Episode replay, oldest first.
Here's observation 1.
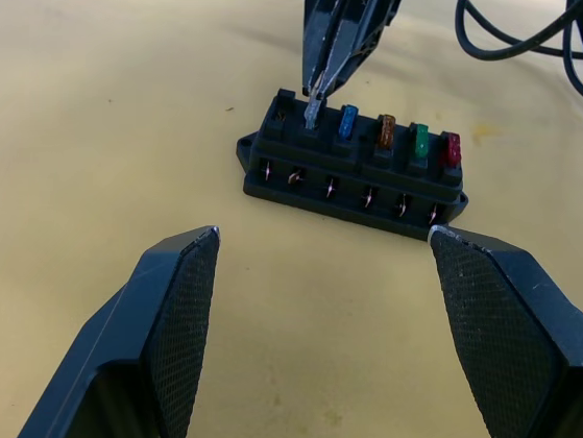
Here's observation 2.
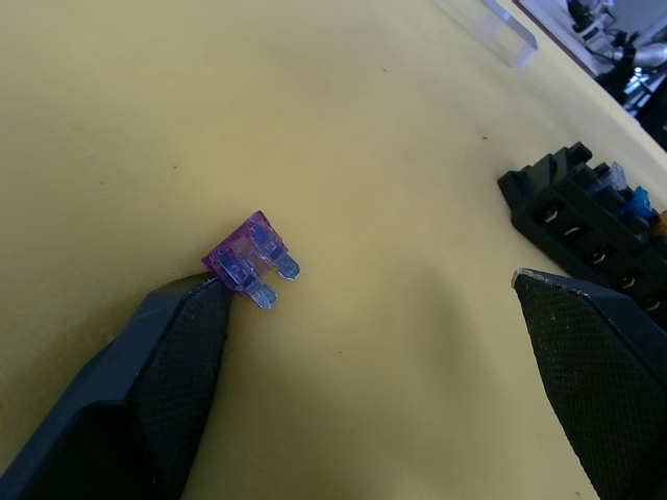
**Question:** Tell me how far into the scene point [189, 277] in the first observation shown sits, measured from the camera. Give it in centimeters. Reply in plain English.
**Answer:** The image puts point [189, 277] in the first observation shown at a depth of 7.6 centimeters.

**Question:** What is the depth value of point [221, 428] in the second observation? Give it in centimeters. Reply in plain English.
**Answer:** Point [221, 428] in the second observation is at a depth of 7.9 centimeters.

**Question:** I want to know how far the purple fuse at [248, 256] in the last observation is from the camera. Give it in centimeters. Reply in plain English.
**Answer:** The purple fuse at [248, 256] in the last observation appears at a camera distance of 9.0 centimeters.

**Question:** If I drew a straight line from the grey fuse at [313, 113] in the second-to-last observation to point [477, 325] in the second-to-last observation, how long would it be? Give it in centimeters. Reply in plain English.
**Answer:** The grey fuse at [313, 113] in the second-to-last observation and point [477, 325] in the second-to-last observation sit about 11.9 centimeters from each other.

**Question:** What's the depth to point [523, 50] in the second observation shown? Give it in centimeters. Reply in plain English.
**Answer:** The depth of point [523, 50] in the second observation shown is 32.6 centimeters.

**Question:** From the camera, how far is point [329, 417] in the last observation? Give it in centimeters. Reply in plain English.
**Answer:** The camera's distance to point [329, 417] in the last observation comes out to 9.0 centimeters.

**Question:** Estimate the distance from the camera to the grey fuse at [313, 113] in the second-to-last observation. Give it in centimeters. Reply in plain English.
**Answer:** The estimated depth of the grey fuse at [313, 113] in the second-to-last observation from the camera is 17.4 centimeters.

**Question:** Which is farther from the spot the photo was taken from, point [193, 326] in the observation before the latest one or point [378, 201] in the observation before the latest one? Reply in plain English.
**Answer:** Comparing point [378, 201] in the observation before the latest one and point [193, 326] in the observation before the latest one, the more distant object is point [378, 201] in the observation before the latest one.

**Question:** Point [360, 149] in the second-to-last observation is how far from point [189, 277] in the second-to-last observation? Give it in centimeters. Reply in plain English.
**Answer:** Going straight from point [189, 277] in the second-to-last observation to point [360, 149] in the second-to-last observation covers 12.4 centimeters.

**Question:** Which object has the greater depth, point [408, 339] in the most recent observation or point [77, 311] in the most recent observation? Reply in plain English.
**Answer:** Of point [408, 339] in the most recent observation and point [77, 311] in the most recent observation, the one with the larger depth is point [408, 339] in the most recent observation.

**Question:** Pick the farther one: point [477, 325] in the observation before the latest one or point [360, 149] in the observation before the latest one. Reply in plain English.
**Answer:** Checking point [477, 325] in the observation before the latest one against point [360, 149] in the observation before the latest one, the farther from the camera turns out to be point [360, 149] in the observation before the latest one.

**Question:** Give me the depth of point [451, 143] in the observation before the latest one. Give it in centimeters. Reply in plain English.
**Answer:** Relative to the camera, point [451, 143] in the observation before the latest one sits at a depth of 18.8 centimeters.

